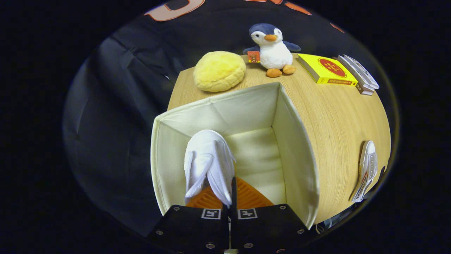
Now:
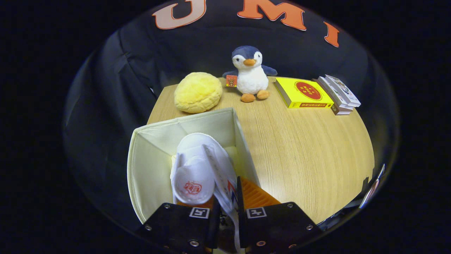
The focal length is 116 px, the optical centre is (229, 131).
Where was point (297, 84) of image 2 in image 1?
[320, 60]
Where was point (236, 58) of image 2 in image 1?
[256, 34]
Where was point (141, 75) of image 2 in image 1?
[153, 65]
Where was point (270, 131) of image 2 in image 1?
[302, 107]
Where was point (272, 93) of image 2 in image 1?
[297, 68]
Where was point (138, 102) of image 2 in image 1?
[155, 92]
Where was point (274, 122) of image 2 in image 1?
[306, 97]
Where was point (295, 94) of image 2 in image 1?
[321, 69]
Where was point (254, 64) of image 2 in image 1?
[276, 40]
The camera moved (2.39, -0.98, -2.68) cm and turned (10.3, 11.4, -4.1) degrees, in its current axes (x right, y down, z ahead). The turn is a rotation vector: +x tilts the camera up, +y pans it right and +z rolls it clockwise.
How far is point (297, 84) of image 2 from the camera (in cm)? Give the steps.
Match in image 1: (320, 60)
Lens distortion: too large to triangulate
Depth by eye ≈ 40.7 cm
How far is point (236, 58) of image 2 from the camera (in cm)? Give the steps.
Match in image 1: (256, 34)
Lens distortion: too large to triangulate
Depth by eye ≈ 27.7 cm
